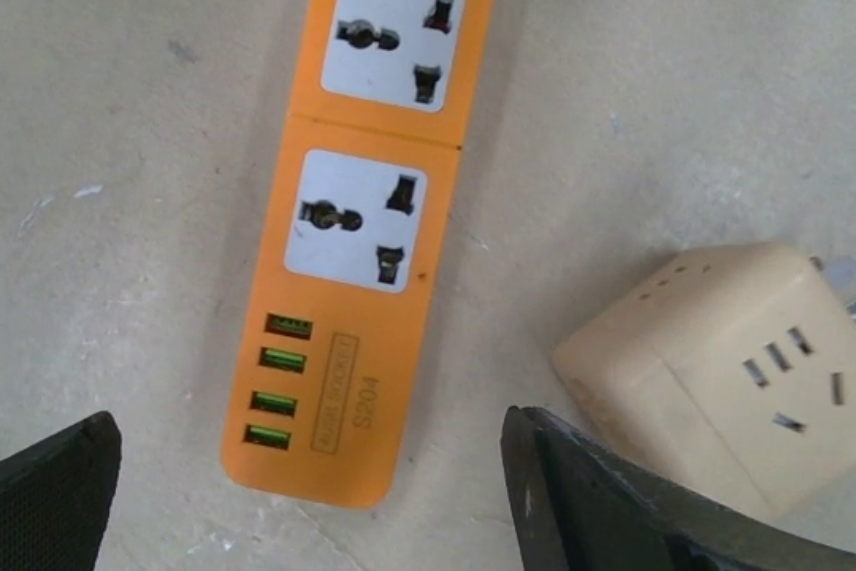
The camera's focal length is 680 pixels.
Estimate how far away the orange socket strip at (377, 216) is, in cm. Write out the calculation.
True span ~ 4.8 cm
Endpoints: (271, 194), (443, 230)
Apparent span = sqrt((443 - 271)**2 + (230 - 194)**2) = 176 px
Depth = focal length * true span / apparent span = 680 * 4.8 / 176 = 18.5 cm
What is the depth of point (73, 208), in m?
0.218
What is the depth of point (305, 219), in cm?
18.5
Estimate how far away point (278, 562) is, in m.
0.222
